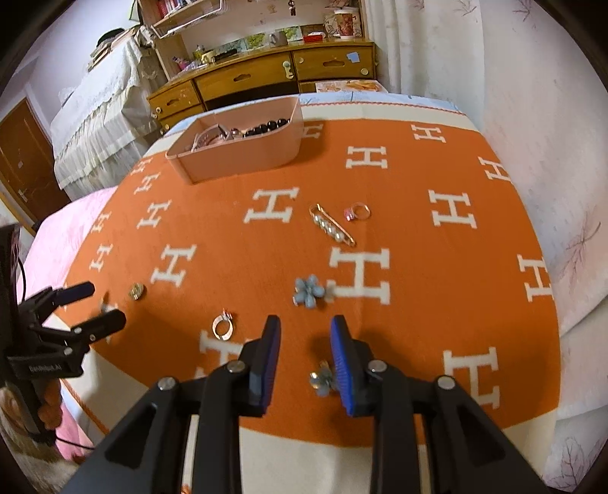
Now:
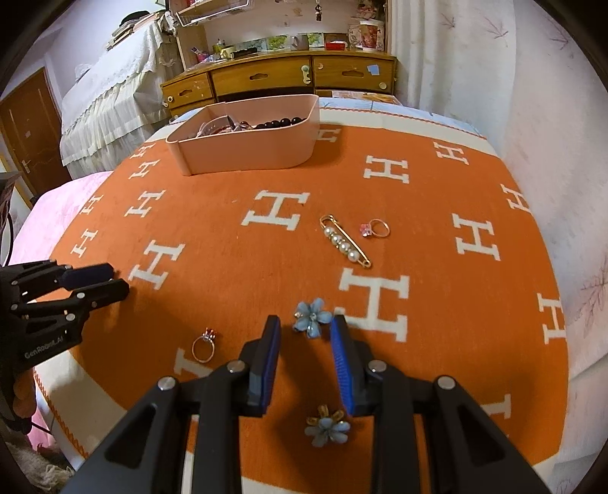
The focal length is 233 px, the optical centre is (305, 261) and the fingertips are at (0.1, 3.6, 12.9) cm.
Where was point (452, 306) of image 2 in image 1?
[430, 271]
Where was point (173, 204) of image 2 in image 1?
[180, 212]
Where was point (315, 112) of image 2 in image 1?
[298, 111]
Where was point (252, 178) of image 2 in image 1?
[248, 181]
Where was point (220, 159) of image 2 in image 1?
[217, 166]
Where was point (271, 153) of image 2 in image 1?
[262, 156]
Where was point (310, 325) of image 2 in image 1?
[307, 297]
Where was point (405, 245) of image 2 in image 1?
[385, 223]
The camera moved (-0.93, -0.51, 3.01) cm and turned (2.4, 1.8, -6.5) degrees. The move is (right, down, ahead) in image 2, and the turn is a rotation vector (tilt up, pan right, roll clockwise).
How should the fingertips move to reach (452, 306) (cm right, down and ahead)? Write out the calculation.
In image 1: (430, 271)
Lens distortion: too large to triangulate
Depth ≈ 12.8 cm
Right of the camera ≈ 9.6 cm
Down from the camera ≈ 3.0 cm
From the fingertips = (right, down, depth) − fingertips = (9.6, 3.0, 12.8) − (0.1, 3.6, 12.9) = (9.5, -0.6, -0.1) cm
Would closing now pinch that exact spot? no
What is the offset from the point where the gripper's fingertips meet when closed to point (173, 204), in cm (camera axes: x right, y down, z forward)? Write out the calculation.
In image 1: (180, 212)
Lens distortion: too large to triangulate
Depth ≈ 21.3 cm
Right of the camera ≈ -14.0 cm
Down from the camera ≈ -6.1 cm
From the fingertips = (right, down, depth) − fingertips = (-14.0, -6.1, 21.3) − (0.1, 3.6, 12.9) = (-14.1, -9.7, 8.4) cm
Would closing now pinch that exact spot? no
